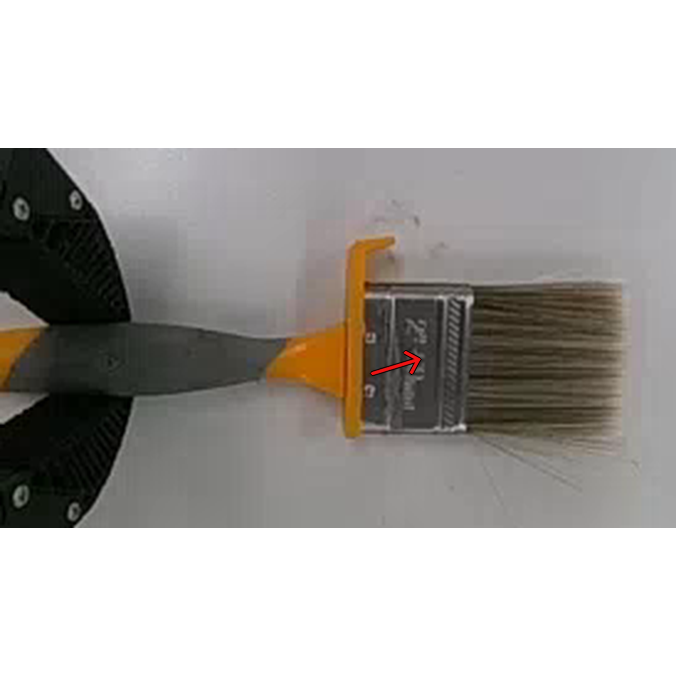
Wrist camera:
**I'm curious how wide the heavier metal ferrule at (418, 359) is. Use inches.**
1.3 inches.

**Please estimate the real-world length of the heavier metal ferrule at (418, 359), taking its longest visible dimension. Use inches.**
1.9 inches.

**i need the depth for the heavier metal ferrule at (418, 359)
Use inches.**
6.7 inches.

